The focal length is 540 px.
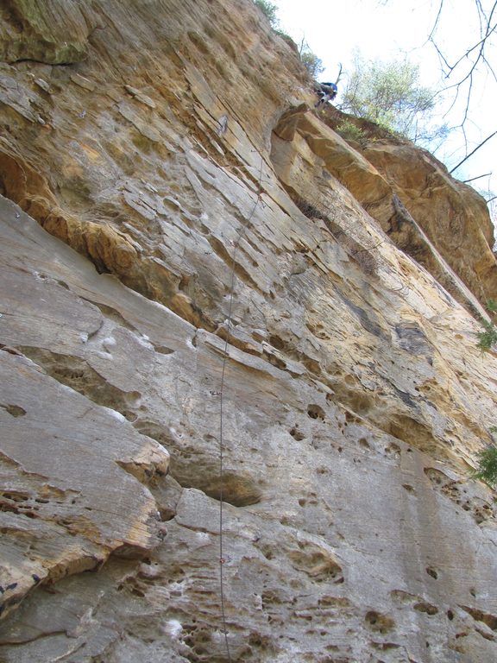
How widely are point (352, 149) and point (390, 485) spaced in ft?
31.1

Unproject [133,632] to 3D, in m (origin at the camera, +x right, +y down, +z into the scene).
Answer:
(-0.67, 1.76, 3.16)

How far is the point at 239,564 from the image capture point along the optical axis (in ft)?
12.6

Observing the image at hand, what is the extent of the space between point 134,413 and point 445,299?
28.0 feet

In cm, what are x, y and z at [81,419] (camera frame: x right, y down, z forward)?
(-116, 61, 375)

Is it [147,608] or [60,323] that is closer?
[147,608]

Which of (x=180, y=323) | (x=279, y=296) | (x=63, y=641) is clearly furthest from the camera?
(x=279, y=296)

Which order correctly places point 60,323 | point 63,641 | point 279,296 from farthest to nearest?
point 279,296 → point 60,323 → point 63,641

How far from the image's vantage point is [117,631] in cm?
310

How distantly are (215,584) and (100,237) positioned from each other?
3211 millimetres

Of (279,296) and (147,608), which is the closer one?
(147,608)

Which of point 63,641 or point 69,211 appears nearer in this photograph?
point 63,641

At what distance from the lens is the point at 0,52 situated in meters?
6.02

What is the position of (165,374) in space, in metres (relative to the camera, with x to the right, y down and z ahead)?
(-0.71, 0.36, 4.61)

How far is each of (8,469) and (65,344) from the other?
1184 mm

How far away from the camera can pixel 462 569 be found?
16.4ft

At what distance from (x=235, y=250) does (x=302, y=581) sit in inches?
151

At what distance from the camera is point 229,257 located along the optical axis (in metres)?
6.39

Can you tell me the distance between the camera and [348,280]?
8.31 meters

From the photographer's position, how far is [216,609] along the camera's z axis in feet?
11.5

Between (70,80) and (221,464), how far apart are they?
17.0 feet

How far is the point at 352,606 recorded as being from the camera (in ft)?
13.4

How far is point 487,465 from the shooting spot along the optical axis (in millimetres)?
6148
